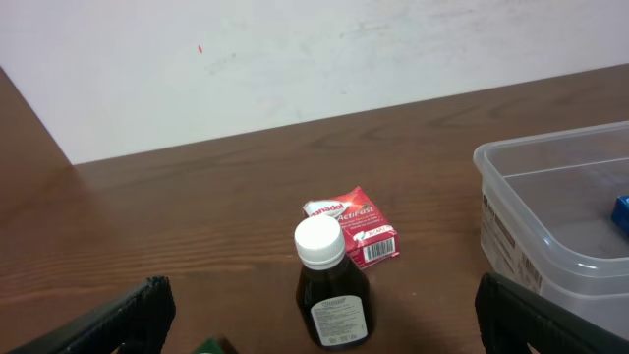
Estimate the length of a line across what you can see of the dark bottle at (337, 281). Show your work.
Physical size ~ 4.7 cm
Edges: (298, 287), (365, 277)
Size in the image = sqrt((365 - 298)**2 + (287 - 277)**2) = 68 px
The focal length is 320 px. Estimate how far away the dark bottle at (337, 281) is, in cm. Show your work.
Distance from the camera = focal length * physical size / size in the image = 320 * 4.7 / 68 = 22.1 cm
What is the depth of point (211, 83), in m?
0.57
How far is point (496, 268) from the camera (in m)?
0.27
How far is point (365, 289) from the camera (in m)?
0.22
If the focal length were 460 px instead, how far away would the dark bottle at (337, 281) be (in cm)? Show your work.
Distance from the camera = focal length * physical size / size in the image = 460 * 4.7 / 68 = 31.8 cm
